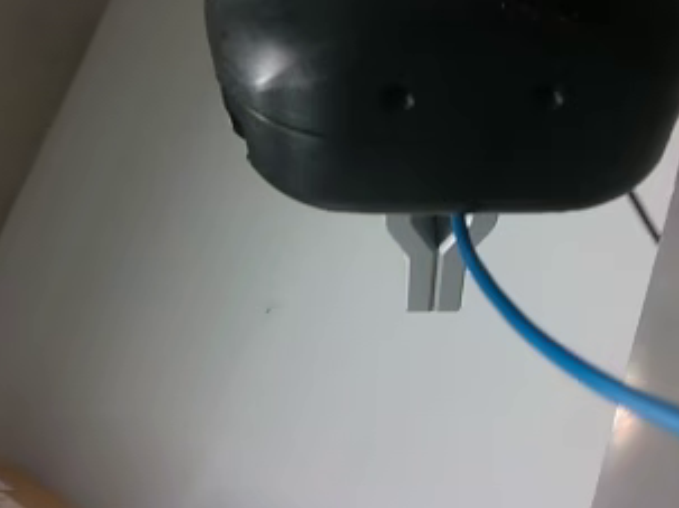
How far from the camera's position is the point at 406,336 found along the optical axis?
112.8 cm

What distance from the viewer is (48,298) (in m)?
1.812

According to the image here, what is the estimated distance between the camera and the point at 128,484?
1383mm

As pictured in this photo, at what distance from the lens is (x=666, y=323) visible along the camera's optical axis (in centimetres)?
27.7

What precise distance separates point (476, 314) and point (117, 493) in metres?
0.833

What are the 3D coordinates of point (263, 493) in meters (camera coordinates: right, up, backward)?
(-0.132, -0.416, -1.181)

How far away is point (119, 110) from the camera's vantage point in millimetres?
1971

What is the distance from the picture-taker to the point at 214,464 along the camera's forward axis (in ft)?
4.175

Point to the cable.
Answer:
(617,388)

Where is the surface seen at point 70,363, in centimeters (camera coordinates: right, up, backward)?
(-63.4, -26.0, -164.9)

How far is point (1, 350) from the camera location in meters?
1.847

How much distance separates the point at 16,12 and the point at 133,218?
32.01 inches

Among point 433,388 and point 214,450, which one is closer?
point 433,388

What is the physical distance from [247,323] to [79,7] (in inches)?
54.33

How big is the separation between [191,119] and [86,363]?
25.35 inches

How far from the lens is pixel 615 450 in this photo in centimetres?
26.9

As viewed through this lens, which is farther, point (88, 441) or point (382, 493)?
point (88, 441)
